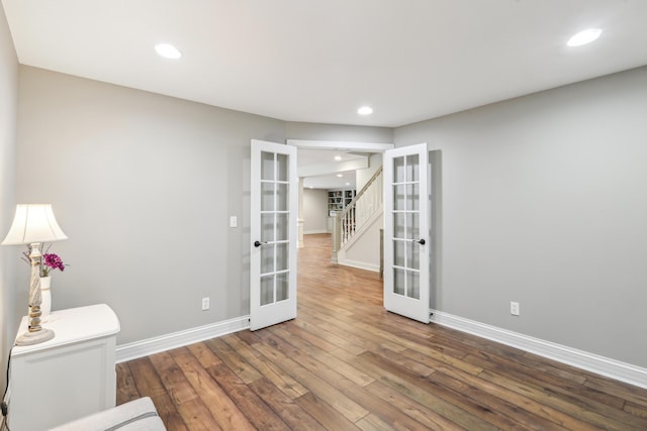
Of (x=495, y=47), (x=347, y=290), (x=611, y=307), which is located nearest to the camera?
(x=495, y=47)

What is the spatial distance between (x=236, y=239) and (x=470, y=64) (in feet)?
8.89

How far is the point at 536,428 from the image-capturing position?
1.84 metres

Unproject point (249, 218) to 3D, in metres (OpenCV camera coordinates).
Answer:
(-0.84, 0.03, 3.38)

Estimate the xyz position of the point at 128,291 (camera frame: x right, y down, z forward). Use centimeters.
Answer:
(-173, 68, 267)

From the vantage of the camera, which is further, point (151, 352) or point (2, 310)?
point (151, 352)

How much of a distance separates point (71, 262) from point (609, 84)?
15.1ft

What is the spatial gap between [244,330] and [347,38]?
2.97 meters

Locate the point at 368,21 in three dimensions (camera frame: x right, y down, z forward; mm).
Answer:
(260, -1122, 1732)

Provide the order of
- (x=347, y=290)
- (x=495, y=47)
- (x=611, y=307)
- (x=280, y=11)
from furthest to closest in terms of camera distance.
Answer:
(x=347, y=290) → (x=611, y=307) → (x=495, y=47) → (x=280, y=11)

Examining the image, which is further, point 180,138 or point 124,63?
point 180,138

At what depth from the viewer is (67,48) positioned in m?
2.04

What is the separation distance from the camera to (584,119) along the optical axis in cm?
256

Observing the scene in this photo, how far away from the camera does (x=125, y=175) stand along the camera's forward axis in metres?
2.65

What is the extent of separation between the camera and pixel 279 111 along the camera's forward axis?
333 cm

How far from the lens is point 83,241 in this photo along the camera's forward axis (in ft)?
8.09

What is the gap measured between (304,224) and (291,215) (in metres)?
11.2

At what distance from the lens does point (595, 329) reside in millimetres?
2502

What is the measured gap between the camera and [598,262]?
250 centimetres

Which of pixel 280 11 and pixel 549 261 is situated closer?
pixel 280 11

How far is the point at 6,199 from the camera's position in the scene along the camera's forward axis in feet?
6.25

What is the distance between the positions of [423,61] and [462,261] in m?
2.18

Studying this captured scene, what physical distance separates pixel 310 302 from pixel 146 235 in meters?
2.40
